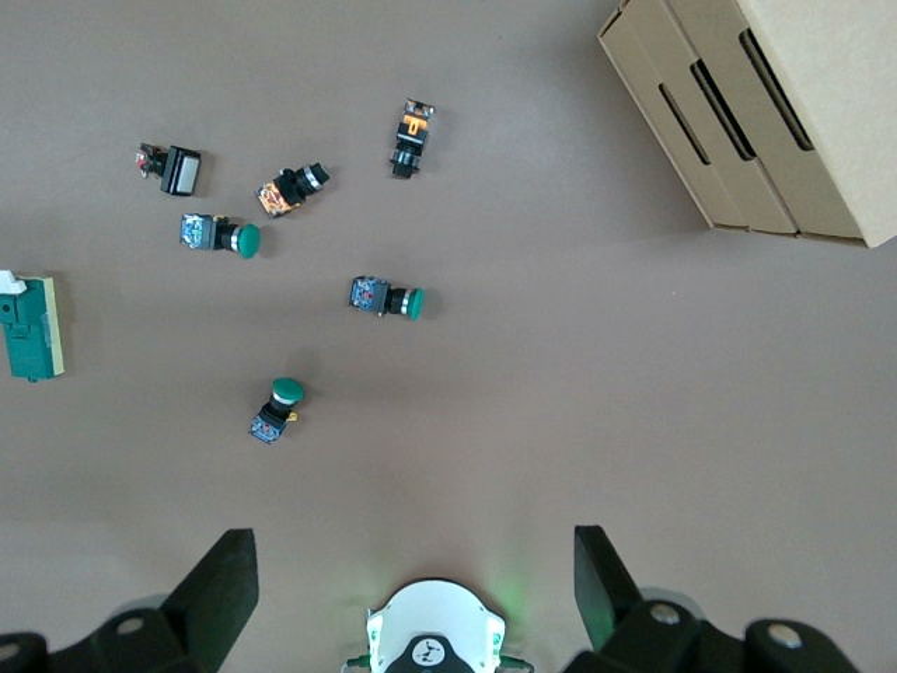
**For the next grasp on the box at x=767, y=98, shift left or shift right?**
For the box at x=767, y=98, it's right.

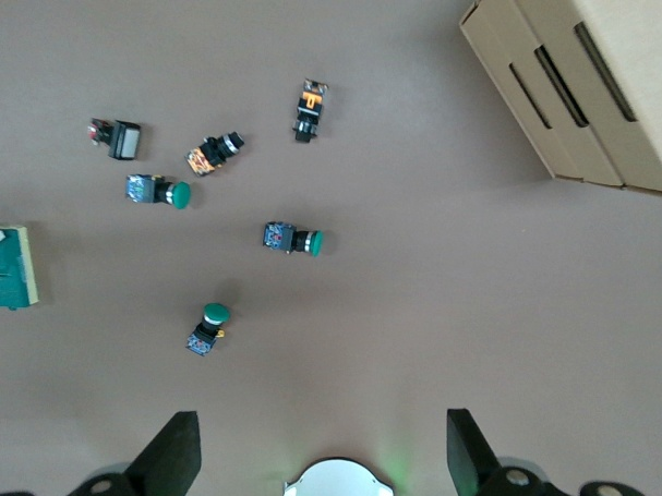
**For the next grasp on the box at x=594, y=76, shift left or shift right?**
For the box at x=594, y=76, it's right.

